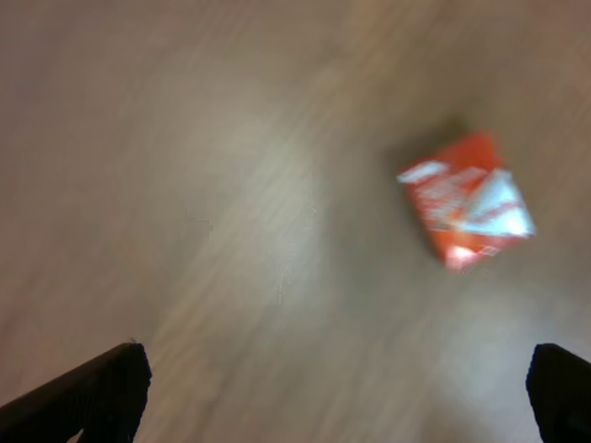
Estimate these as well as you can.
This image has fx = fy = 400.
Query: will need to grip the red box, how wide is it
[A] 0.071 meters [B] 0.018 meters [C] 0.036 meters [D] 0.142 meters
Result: A
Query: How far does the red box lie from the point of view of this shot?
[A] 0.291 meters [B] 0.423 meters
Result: A
